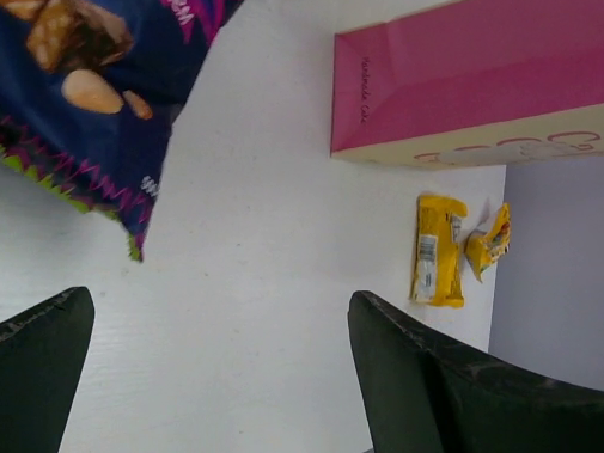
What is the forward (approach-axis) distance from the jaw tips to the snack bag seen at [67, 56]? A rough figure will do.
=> 10 centimetres.
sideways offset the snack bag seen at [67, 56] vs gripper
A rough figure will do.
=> Left 7 centimetres.
